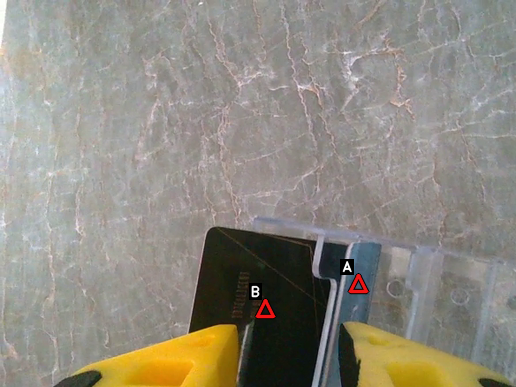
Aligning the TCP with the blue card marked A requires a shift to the right.
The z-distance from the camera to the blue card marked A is 0.12 meters.
